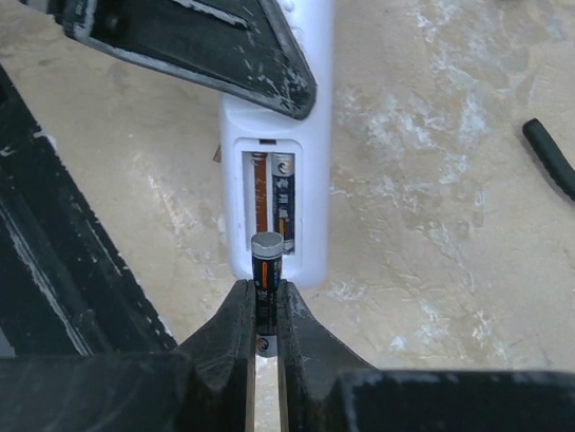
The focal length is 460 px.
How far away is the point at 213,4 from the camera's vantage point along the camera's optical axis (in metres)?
0.15

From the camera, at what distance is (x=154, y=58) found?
153 mm

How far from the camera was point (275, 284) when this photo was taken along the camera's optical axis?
0.13m

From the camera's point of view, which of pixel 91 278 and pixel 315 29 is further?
pixel 91 278

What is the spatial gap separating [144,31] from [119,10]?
1.0 centimetres

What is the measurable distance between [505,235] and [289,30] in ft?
0.65

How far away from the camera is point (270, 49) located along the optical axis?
15.4 cm

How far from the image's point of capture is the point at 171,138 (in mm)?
312

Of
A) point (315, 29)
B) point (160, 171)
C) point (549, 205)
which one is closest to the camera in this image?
point (315, 29)

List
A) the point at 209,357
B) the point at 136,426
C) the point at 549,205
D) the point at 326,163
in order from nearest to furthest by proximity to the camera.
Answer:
the point at 136,426 → the point at 209,357 → the point at 326,163 → the point at 549,205

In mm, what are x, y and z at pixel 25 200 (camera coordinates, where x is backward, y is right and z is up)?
(-329, -192, 12)

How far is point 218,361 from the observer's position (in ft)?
0.26

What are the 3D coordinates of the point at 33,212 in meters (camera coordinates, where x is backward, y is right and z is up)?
(-0.327, -0.186, 0.002)

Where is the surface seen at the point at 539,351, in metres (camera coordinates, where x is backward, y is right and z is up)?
(-0.277, 0.150, -0.081)

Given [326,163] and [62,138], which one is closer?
[326,163]

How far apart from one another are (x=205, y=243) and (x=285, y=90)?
17.0cm

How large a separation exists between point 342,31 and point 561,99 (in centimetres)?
14.0

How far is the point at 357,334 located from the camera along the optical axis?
0.960 feet

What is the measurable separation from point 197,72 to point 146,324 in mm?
211

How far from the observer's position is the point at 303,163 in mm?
179

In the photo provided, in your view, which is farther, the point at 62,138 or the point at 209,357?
the point at 62,138

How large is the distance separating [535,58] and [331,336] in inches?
10.28

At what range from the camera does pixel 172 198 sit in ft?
1.02
